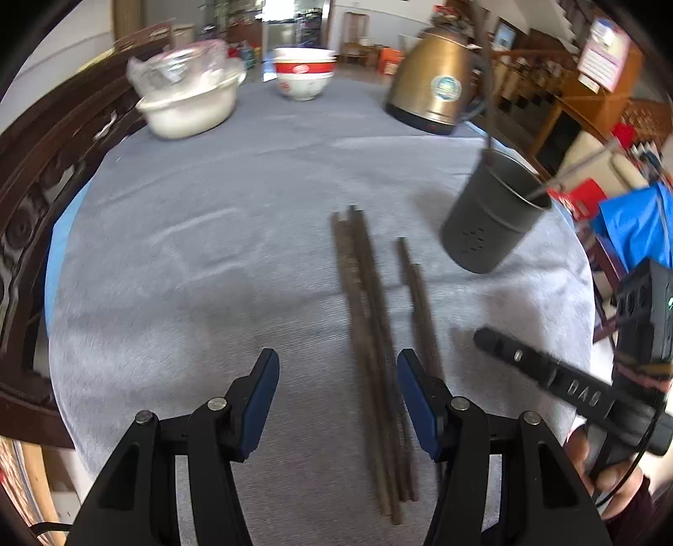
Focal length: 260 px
How far is the grey cloth-covered table at [189, 252] beyond the dark grey perforated utensil holder at [491, 223] as seen from the camera?
0.031 m
In terms of depth, which comes first from the camera: the point at [517, 135] or the point at [253, 296]?
The point at [253, 296]
please estimate depth for the point at [392, 339]
0.173 m
Can you tell how far the point at [297, 290] is from the camera?
0.187 m
